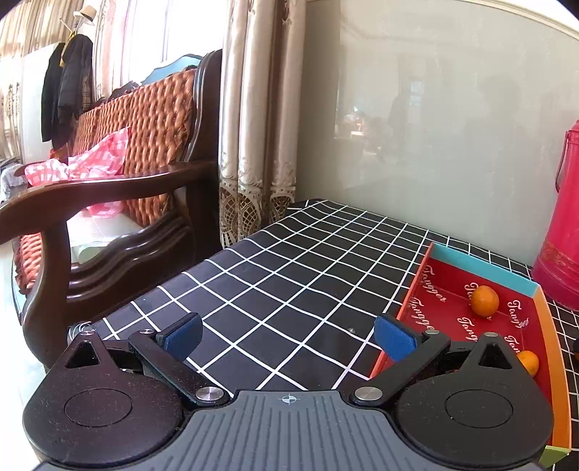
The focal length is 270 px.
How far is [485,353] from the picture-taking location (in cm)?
7.3

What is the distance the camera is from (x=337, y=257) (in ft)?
1.235

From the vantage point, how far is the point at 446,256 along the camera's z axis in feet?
0.968

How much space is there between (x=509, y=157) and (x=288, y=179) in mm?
485

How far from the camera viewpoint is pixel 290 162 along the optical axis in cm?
58.4

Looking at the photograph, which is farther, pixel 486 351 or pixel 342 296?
pixel 342 296

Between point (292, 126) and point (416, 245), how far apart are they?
0.354 meters

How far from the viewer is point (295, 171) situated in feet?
1.971

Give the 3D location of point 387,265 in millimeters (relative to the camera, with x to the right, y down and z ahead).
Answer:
(139, 21, 360)

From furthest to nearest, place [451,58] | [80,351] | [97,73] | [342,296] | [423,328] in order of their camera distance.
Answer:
[97,73] → [451,58] → [342,296] → [423,328] → [80,351]

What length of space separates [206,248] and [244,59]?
0.487 metres

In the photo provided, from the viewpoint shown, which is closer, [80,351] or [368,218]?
[80,351]

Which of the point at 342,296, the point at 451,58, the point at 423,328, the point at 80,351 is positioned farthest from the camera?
the point at 451,58

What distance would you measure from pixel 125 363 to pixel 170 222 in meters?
0.643

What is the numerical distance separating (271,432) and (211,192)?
0.677m

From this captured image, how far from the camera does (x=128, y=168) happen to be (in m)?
0.792

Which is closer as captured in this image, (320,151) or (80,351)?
(80,351)

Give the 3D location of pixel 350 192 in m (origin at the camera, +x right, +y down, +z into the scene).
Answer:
(0.141, -0.133, 0.600)

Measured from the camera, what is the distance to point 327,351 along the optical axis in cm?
22.1

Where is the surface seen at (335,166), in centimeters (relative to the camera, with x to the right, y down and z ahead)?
(10.9, -19.4, 59.9)

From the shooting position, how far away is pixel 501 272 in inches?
10.05

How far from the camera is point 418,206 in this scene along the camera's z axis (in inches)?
20.42

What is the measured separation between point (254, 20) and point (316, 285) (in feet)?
1.748
